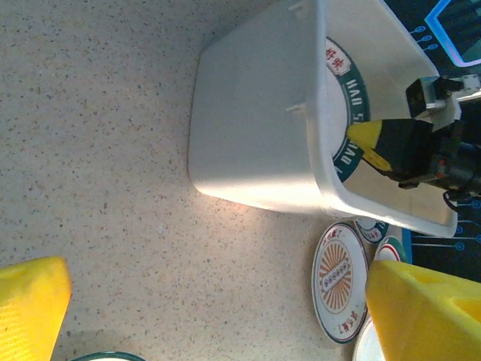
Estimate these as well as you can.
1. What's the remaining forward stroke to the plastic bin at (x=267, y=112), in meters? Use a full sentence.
Counting only the direction the gripper points, the plastic bin at (x=267, y=112) is ahead of the jaw tips by 0.200 m.
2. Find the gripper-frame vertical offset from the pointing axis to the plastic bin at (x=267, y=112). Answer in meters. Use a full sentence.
The up/down move of the end effector in its own frame that lines it up with the plastic bin at (x=267, y=112) is 0.025 m down.
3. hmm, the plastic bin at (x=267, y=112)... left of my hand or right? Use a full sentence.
To center on the plastic bin at (x=267, y=112), the arm must translate right.
